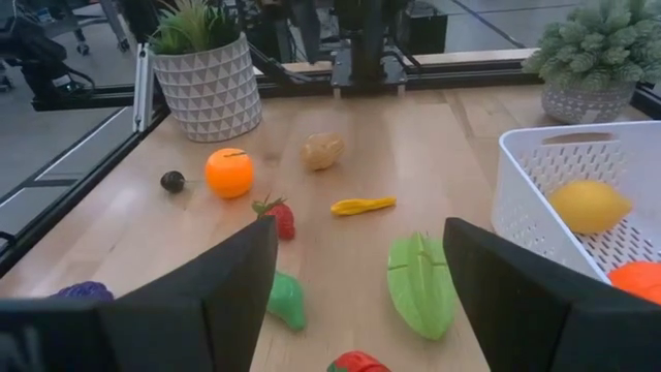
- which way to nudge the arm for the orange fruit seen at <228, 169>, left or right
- Left.
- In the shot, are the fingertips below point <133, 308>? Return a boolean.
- False.
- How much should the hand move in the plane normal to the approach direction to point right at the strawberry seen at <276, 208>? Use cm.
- Left: 5.9 cm, down: 7.4 cm.
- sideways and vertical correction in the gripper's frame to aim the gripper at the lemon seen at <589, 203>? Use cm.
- Right: 19.8 cm, down: 5.2 cm.
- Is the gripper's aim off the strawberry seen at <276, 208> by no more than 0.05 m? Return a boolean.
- False
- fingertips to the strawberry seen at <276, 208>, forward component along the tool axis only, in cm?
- ~18.8 cm.
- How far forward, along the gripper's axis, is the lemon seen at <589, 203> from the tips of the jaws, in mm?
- ~149 mm.
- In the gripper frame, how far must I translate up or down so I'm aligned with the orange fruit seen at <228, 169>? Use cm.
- Down: 5.3 cm.
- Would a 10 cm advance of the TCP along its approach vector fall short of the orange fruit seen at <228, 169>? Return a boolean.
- True
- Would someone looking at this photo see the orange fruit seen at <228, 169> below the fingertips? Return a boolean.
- False.
